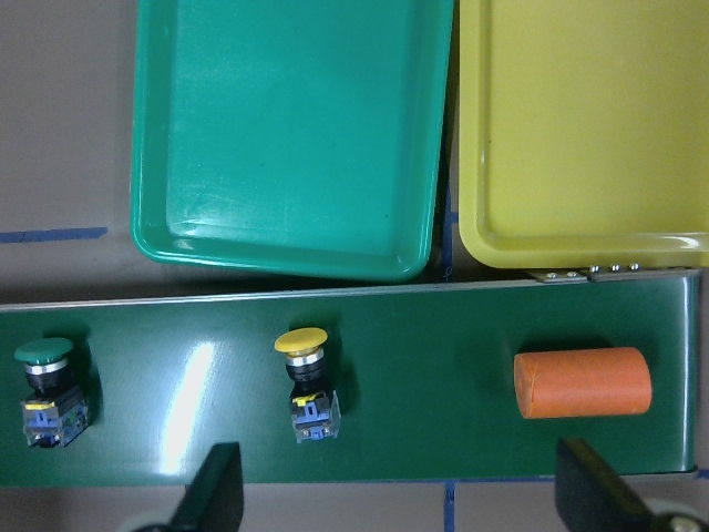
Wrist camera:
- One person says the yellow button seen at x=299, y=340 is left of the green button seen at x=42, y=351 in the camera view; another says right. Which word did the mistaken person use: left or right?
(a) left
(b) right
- a
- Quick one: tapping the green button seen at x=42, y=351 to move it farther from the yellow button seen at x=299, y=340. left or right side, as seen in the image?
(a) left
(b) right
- b
